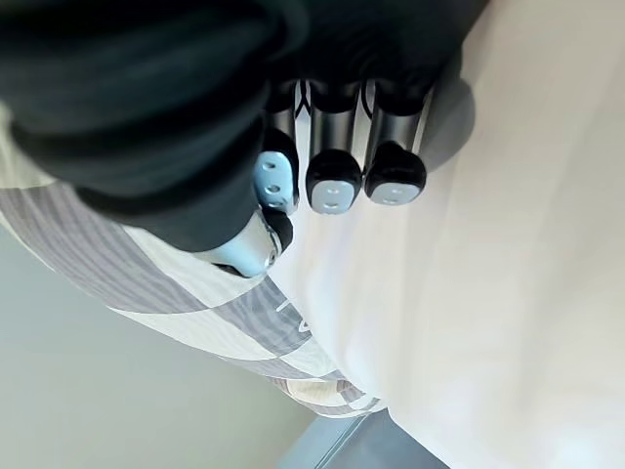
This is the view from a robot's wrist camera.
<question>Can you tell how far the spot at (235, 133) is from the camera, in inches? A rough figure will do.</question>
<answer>Approximately 2 inches.</answer>
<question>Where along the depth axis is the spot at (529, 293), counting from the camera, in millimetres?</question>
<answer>Approximately 115 millimetres.</answer>
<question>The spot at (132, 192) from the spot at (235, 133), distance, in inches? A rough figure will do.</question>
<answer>Approximately 1 inch.</answer>
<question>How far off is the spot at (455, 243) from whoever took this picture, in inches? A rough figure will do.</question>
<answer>Approximately 5 inches.</answer>
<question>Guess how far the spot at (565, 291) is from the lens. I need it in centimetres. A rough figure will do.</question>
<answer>Approximately 11 centimetres.</answer>
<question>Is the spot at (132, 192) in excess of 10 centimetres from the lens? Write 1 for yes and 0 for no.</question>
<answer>0</answer>
